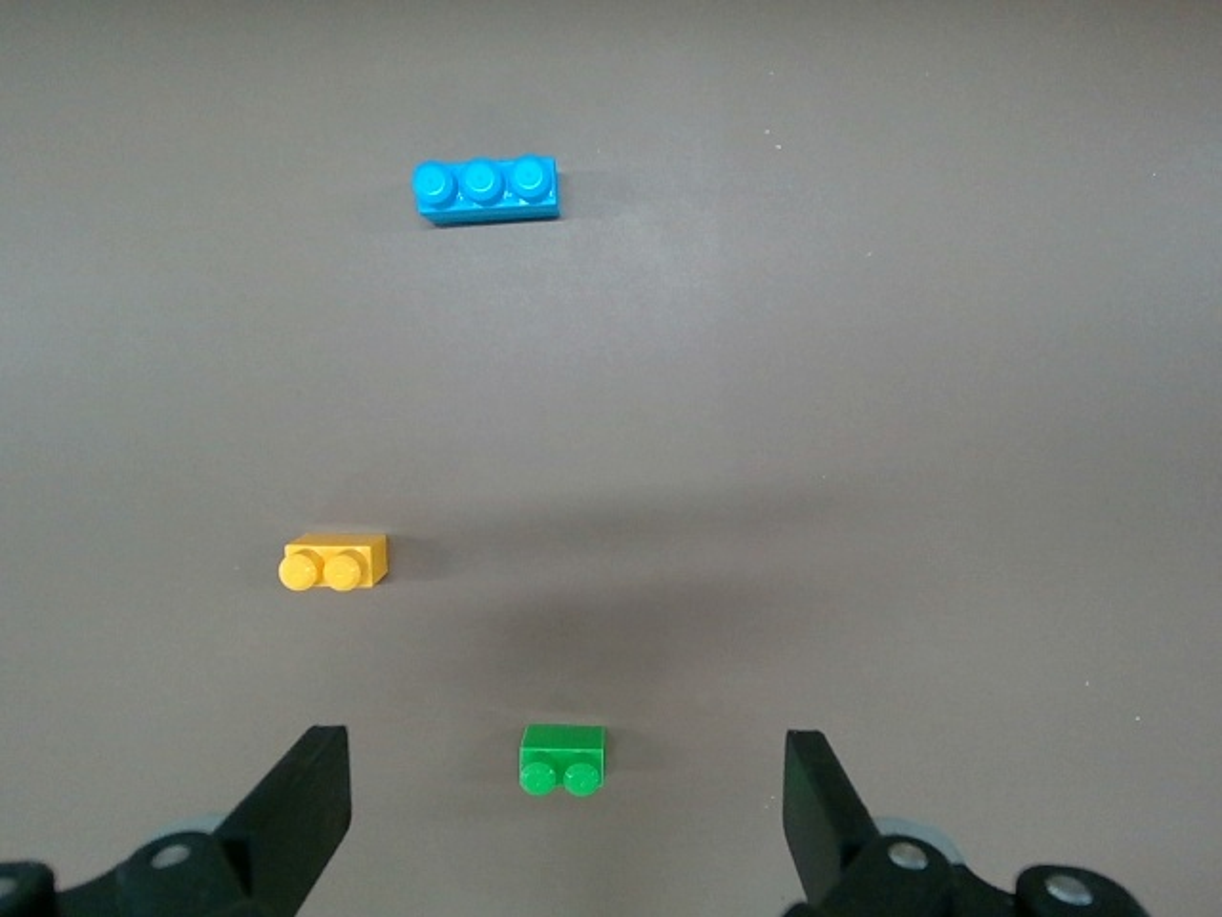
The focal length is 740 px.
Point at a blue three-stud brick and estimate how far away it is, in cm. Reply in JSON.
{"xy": [482, 190], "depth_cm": 48.7}
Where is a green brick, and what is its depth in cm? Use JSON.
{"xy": [558, 755], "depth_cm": 55.3}
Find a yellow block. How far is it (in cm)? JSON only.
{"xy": [346, 562], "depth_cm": 52.1}
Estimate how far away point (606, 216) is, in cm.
53.6
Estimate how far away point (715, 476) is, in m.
0.566
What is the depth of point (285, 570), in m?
0.518
